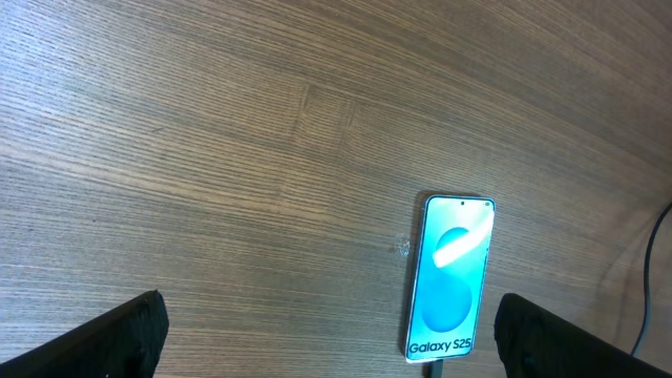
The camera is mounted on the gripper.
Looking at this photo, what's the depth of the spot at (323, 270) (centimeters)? About 26.0 centimeters
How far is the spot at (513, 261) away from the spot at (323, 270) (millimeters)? About 190 millimeters
